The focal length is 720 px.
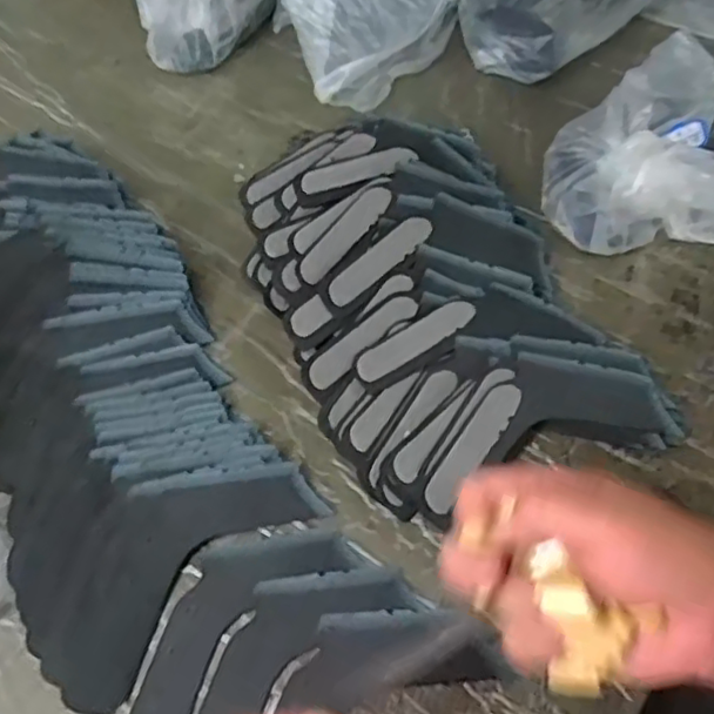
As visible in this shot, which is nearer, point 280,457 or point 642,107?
point 280,457

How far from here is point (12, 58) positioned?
643 mm

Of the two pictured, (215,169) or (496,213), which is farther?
(215,169)

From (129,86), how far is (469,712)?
21.58 inches

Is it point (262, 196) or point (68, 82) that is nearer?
point (262, 196)

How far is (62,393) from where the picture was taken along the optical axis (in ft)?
1.469

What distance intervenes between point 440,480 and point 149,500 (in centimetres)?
16.3

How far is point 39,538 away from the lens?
39.7cm

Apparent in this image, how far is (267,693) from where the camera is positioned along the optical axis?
36.5 cm

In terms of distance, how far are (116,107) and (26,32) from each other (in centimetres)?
15.0

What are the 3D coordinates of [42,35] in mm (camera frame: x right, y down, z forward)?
(-298, -305, 660)

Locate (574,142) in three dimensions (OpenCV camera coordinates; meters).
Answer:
(0.157, -0.156, 0.525)

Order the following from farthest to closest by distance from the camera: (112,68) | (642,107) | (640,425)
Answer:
(112,68)
(642,107)
(640,425)

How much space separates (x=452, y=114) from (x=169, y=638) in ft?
1.436

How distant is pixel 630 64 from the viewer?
1.977 feet

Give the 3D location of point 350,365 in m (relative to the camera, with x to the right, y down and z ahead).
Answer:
(-0.004, 0.005, 0.441)

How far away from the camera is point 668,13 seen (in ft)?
2.031

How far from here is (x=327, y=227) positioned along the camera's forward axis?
48.0 cm

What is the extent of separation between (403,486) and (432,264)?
149 mm

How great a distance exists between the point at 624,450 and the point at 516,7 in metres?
0.333

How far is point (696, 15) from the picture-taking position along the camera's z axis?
623 mm

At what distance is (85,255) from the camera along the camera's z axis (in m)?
0.474

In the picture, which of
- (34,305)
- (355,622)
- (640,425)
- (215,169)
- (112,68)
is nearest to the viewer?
(355,622)
